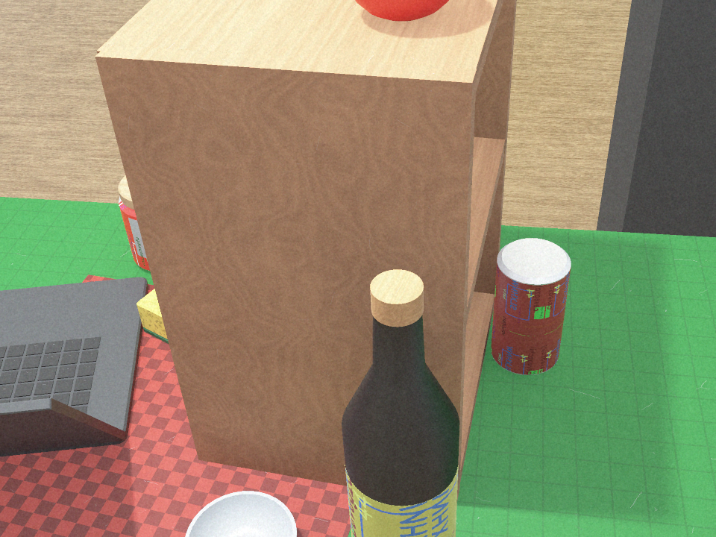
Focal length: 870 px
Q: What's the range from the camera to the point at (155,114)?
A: Around 0.552 m.
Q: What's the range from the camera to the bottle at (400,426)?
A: Around 0.525 m.
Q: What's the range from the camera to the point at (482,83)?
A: Around 0.764 m.
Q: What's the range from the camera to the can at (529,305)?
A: Around 0.781 m.
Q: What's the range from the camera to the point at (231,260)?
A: Around 0.616 m.
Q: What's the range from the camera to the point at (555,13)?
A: Around 3.761 m.
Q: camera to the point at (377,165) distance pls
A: That's 0.536 m.
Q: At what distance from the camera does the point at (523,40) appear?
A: Approximately 3.565 m.
